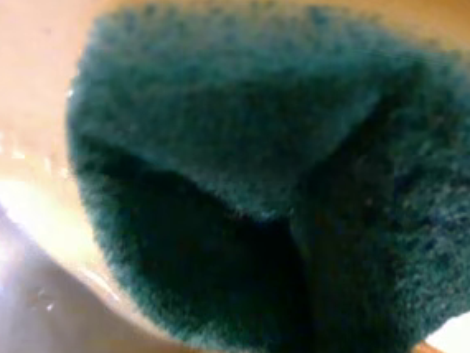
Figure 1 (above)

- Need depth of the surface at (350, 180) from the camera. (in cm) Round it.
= 7
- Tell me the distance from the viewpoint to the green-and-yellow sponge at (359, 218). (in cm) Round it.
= 7
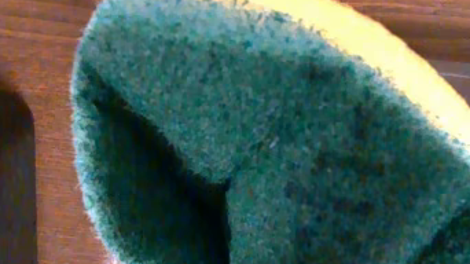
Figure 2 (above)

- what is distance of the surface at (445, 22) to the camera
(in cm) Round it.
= 17
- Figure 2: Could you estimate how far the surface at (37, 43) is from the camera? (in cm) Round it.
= 20
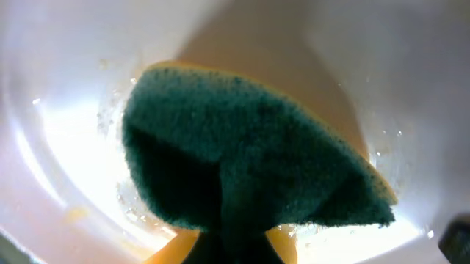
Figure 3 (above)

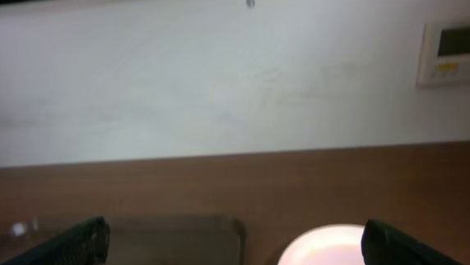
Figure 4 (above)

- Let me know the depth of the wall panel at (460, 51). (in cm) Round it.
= 54
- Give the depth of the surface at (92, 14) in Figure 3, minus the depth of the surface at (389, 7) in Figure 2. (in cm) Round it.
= -11
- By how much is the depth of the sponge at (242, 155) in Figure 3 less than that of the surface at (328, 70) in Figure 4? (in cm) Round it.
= 51
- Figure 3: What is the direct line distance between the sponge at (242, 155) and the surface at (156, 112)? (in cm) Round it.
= 3
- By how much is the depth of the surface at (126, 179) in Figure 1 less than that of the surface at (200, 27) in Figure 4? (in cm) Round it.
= 48
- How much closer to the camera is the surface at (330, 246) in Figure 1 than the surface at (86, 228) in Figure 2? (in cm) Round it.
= 15
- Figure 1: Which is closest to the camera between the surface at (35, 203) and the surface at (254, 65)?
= surface at (254, 65)
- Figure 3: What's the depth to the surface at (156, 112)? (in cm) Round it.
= 7
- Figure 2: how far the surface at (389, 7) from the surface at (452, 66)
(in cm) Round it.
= 3
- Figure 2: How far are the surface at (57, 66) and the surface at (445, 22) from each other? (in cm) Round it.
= 16
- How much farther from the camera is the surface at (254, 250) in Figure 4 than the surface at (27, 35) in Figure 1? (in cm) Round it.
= 29
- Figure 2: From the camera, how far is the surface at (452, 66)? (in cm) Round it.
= 17
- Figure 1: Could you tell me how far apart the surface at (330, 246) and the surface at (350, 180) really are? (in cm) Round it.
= 1
